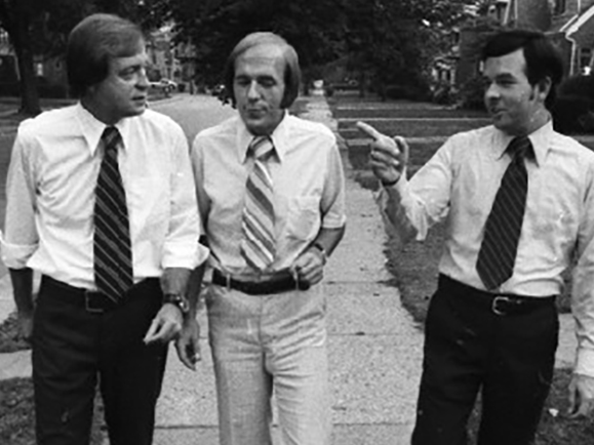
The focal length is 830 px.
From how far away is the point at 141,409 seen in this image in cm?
277

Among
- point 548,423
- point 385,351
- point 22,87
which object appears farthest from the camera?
point 22,87

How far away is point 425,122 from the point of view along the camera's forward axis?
95.9 ft

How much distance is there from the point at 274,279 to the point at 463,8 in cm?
1556

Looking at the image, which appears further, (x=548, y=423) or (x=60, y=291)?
(x=548, y=423)

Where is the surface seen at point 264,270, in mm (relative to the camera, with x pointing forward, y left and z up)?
(2673, 105, -153)

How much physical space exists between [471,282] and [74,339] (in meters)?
1.26

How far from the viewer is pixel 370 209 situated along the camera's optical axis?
10.8m

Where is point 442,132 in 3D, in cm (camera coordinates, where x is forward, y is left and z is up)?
(2391, -420, 259)

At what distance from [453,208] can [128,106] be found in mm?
1106

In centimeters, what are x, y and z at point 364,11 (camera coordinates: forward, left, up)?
(1497, -122, 380)

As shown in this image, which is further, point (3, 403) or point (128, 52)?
point (3, 403)

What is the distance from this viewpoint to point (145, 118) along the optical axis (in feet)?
8.71

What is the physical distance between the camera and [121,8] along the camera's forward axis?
600 inches

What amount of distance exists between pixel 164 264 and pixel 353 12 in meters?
12.8

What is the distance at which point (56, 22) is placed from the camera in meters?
27.9

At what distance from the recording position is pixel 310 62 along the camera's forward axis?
13.7 meters

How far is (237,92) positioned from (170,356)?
2.95 meters

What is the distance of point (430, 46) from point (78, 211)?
14772 millimetres

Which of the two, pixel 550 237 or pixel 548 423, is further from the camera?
pixel 548 423

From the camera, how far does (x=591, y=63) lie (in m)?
31.7

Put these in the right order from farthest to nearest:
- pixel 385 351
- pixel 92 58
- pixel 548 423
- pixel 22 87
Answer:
pixel 22 87
pixel 385 351
pixel 548 423
pixel 92 58

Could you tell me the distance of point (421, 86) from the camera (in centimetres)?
5455
